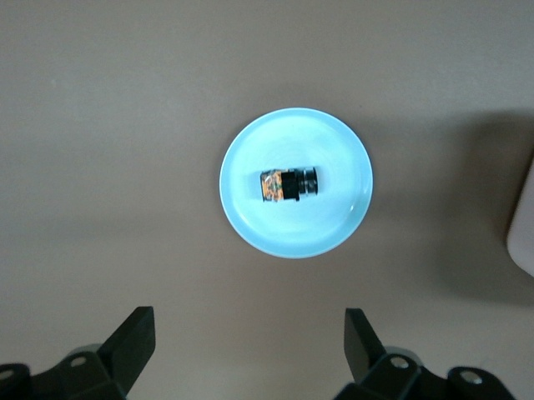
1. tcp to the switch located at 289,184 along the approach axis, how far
Roughly 22.1 centimetres.
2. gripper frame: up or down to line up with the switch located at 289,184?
Go up.
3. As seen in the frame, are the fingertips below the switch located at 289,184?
Yes.
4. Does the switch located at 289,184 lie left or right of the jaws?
Looks like right.
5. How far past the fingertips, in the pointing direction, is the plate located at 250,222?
Looks like 25.7 centimetres.
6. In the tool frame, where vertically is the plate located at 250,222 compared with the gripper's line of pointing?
Shift 1.6 centimetres up to line up.
